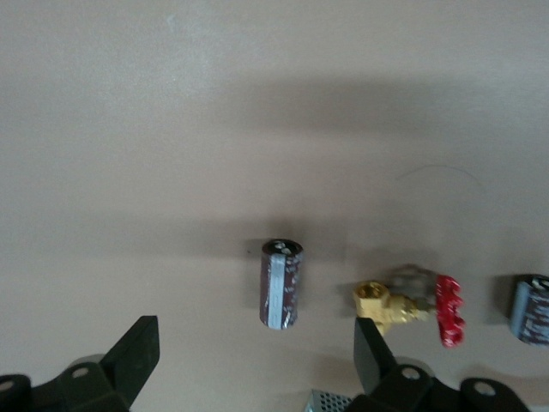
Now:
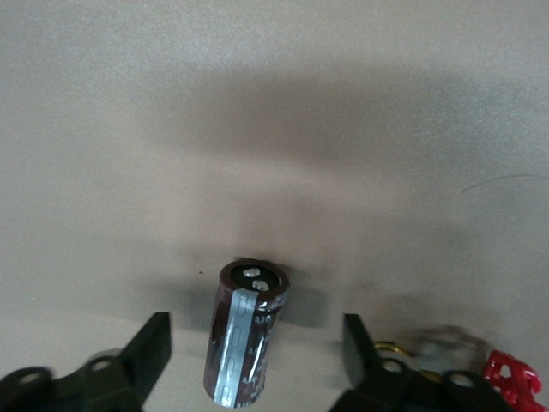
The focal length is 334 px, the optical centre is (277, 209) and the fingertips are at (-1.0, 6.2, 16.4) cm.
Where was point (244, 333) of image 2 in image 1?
[280, 279]
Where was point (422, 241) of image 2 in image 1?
[378, 212]
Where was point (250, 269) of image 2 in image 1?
[279, 244]
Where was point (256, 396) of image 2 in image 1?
[294, 320]
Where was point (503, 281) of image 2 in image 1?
[435, 231]
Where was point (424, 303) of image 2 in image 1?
[388, 251]
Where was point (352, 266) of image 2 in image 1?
[339, 234]
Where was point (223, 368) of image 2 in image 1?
[271, 303]
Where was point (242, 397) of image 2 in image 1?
[285, 321]
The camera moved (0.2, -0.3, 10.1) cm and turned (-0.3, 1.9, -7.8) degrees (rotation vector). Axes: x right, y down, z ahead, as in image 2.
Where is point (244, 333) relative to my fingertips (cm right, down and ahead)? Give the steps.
In image 1: (280, 279)
Lens distortion: small
With the camera's turn undone = (280, 279) rotated by (0.3, -1.9, 7.8) degrees = (260, 276)
Parallax in y = 276 - 333 = -57 px
Pixels from centre = 276 - 209 = 67 px
Depth = (focal length × move down - pixels from centre × move ahead) / parallax = (334 × (-0.3) - 67 × 10.1) / (-57) = (-100.2 - 676.7) / (-57) = -776.9 / (-57) = 13.6 cm
Right of the camera = (x - centre x) × depth / focal length = (244 - 277) × 13.6 / 334 = -1.3 cm
Down from the camera = (y - centre y) × depth / focal length = (333 - 209) × 13.6 / 334 = 5.0 cm
Offset = (right, down, depth) - fingertips = (-1.3, 5.0, 13.6) - (-1.0, 6.2, 16.4) = (-0.3, -1.2, -2.8) cm
Between the fingers? maybe
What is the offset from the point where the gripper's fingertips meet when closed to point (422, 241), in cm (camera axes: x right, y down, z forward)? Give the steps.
In image 1: (378, 212)
Lens distortion: small
With the camera's turn undone = (378, 212) rotated by (0.3, -1.9, 7.8) degrees = (365, 223)
Parallax in x = 365 - 422 = -57 px
Pixels from centre = 365 - 277 = 88 px
Depth = (focal length × move right - pixels from centre × move ahead) / parallax = (334 × 0.2 - 88 × 10.1) / (-57) = (66.8 - 888.8) / (-57) = -822 / (-57) = 14.4 cm
Right of the camera = (x - centre x) × depth / focal length = (422 - 277) × 14.4 / 334 = 6.3 cm
Down from the camera = (y - centre y) × depth / focal length = (241 - 209) × 14.4 / 334 = 1.4 cm
Offset = (right, down, depth) - fingertips = (6.3, 1.4, 14.4) - (-1.0, 6.2, 16.4) = (7.3, -4.8, -2.0) cm
Between the fingers? no
